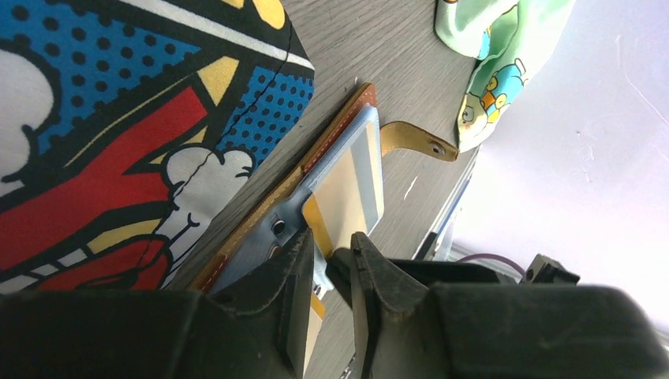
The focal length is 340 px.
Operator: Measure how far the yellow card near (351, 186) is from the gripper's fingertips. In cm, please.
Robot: 2.7
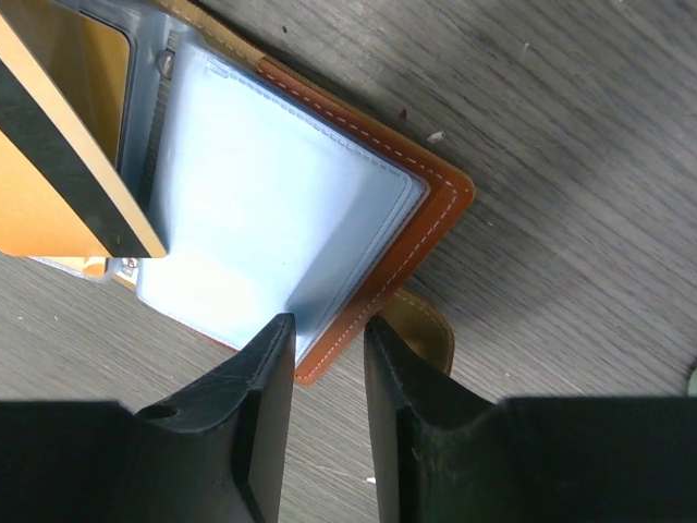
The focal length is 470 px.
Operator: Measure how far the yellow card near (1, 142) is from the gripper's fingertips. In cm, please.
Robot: 9.6
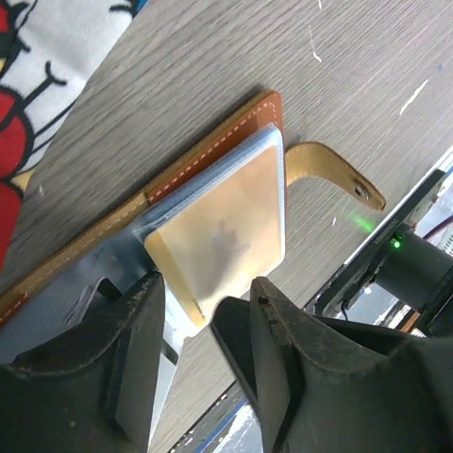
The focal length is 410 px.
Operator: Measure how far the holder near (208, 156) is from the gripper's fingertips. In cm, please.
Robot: 4.6
